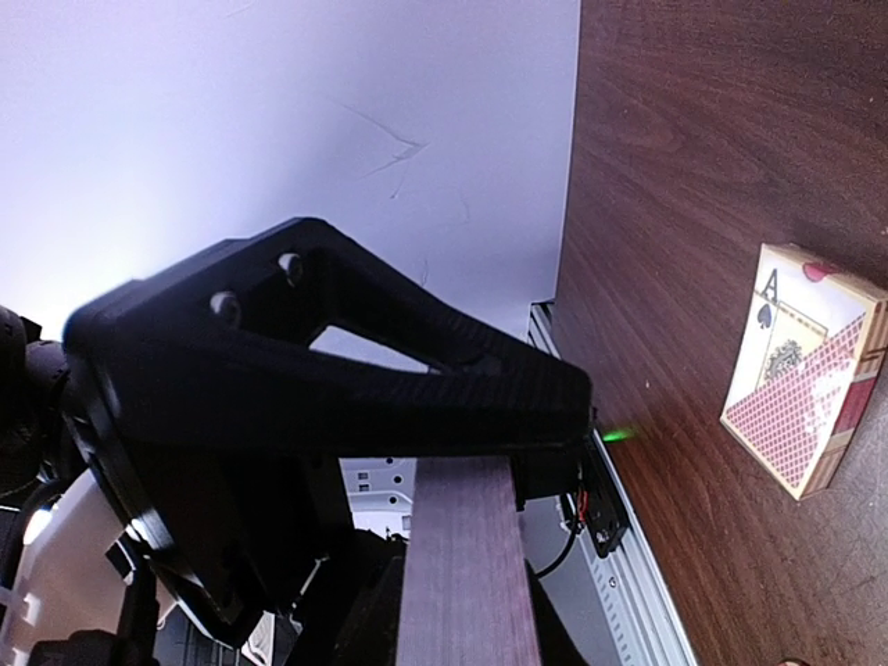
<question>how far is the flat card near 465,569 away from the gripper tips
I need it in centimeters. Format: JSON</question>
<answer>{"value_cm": 2.7}</answer>
